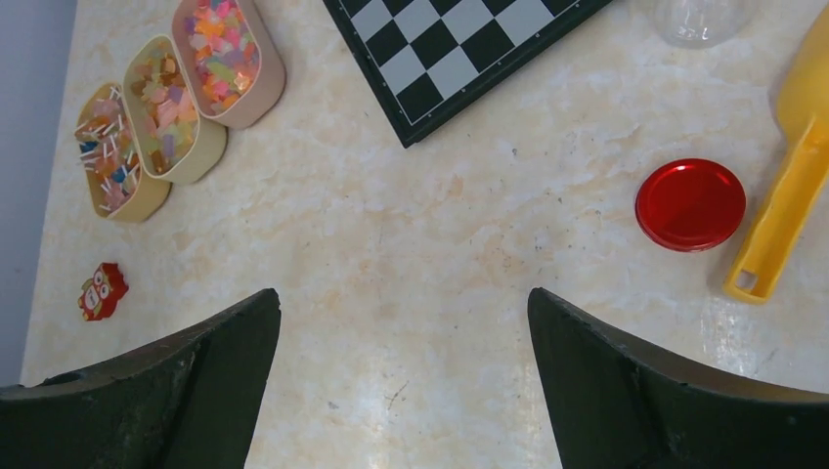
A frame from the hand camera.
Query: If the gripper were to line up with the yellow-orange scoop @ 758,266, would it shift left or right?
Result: Right.
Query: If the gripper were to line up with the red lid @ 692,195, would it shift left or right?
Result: Right.
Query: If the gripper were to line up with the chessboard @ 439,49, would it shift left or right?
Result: Right.
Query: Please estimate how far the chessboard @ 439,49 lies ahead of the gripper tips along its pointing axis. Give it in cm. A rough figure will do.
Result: Approximately 29 cm.
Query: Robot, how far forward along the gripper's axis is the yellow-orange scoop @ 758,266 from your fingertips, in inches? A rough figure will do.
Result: Approximately 3 in.
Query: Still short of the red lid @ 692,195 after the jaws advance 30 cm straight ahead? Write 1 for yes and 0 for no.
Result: 0
